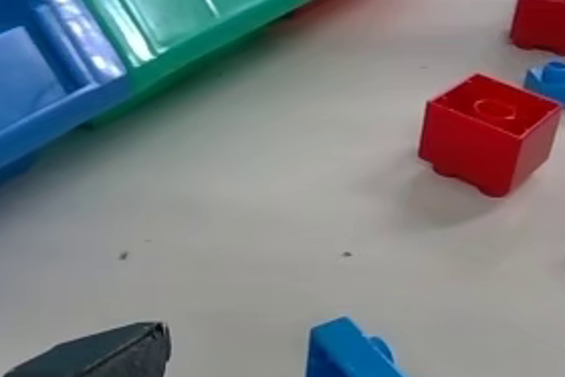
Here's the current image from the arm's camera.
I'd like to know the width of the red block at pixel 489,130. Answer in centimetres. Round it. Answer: 4 cm
